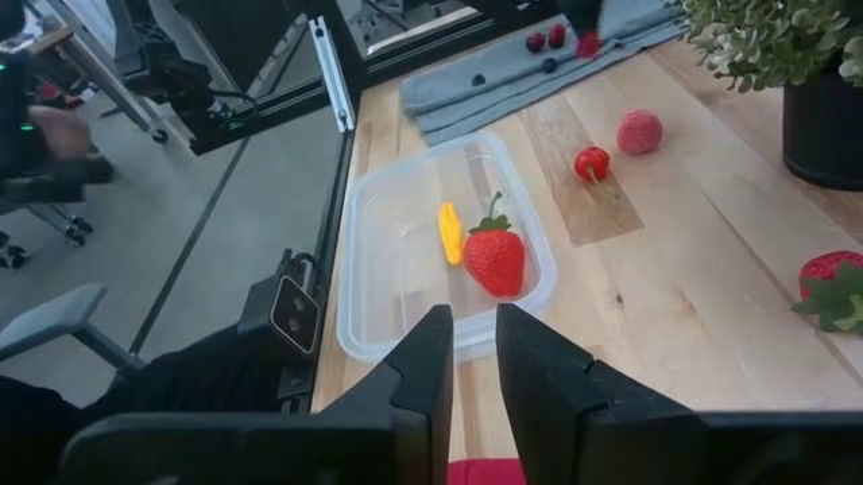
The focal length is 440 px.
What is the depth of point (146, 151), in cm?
379.7
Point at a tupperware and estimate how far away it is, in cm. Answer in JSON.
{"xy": [353, 216], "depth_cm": 31.2}
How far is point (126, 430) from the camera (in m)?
0.035
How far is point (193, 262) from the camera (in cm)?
221.1
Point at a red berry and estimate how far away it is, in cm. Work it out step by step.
Pixel: (591, 163)
Edges: (576, 156), (609, 172)
Size in pixels = sqrt((609 - 576)^2 + (172 - 156)^2) = 37 px
Actual size ≈ 2.7 cm
Depth = focal length * actual size / size in pixels = 440 * 2.7 / 37 = 32.1 cm
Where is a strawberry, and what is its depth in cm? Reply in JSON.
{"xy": [829, 290], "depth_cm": 19.4}
